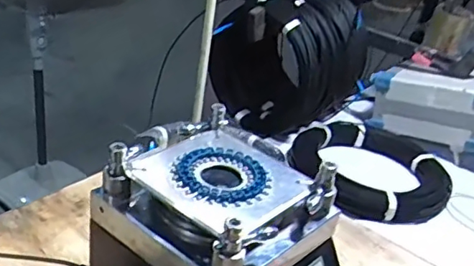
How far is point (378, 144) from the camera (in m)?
1.23
